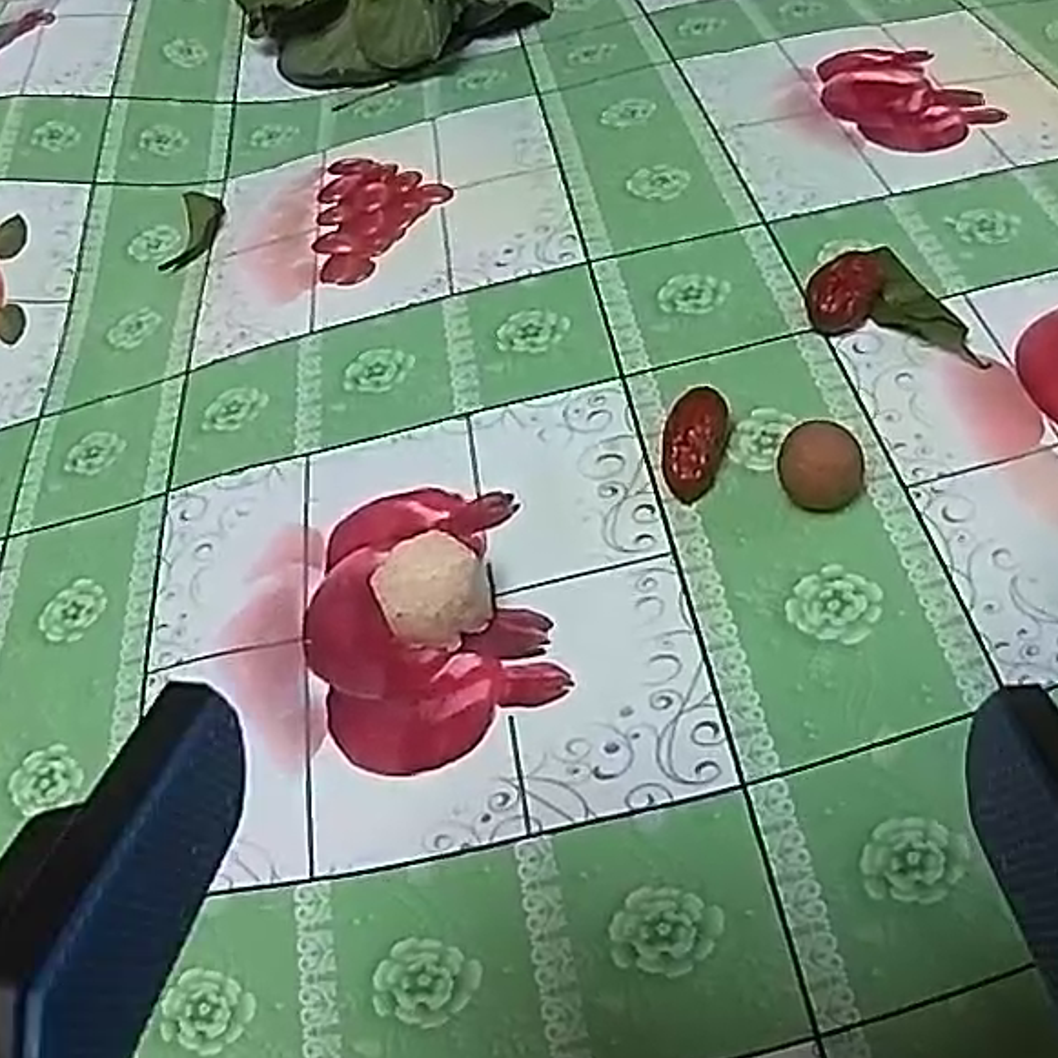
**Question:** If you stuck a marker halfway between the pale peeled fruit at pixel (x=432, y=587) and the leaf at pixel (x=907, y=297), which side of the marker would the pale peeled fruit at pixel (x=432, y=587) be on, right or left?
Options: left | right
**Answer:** left

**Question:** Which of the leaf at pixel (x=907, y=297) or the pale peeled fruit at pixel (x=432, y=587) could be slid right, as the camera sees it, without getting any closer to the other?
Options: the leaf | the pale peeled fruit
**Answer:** the leaf

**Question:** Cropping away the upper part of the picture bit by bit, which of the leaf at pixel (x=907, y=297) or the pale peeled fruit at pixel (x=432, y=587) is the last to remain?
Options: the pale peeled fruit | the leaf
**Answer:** the pale peeled fruit

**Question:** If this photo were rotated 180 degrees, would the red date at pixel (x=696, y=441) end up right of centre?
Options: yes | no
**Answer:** no

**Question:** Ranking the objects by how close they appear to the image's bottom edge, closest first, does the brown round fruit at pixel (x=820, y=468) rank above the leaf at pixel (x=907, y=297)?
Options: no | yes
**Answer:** yes

